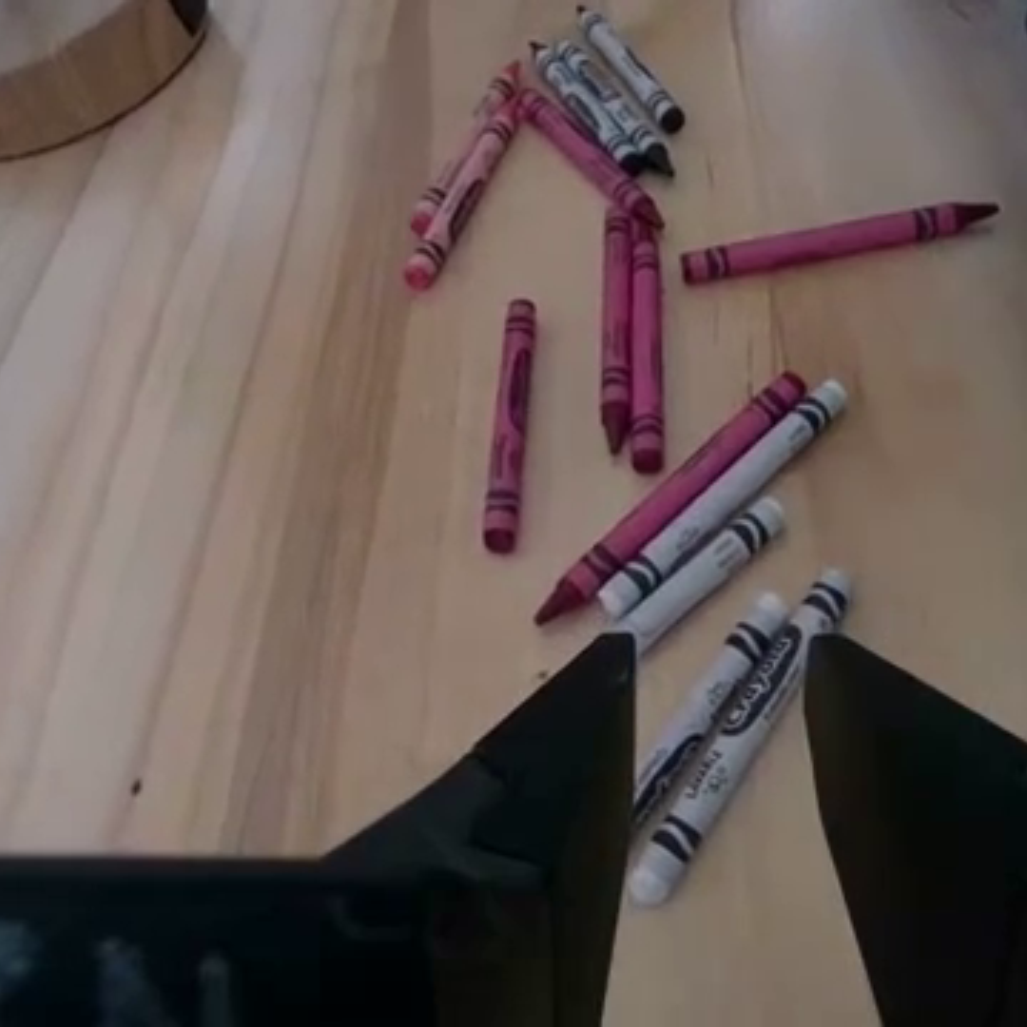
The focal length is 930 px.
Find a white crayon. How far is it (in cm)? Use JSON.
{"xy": [774, 680], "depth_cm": 19.8}
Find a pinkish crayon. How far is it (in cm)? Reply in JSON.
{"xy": [934, 223], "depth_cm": 26.5}
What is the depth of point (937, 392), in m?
0.238
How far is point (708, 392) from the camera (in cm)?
25.1
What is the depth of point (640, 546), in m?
0.223
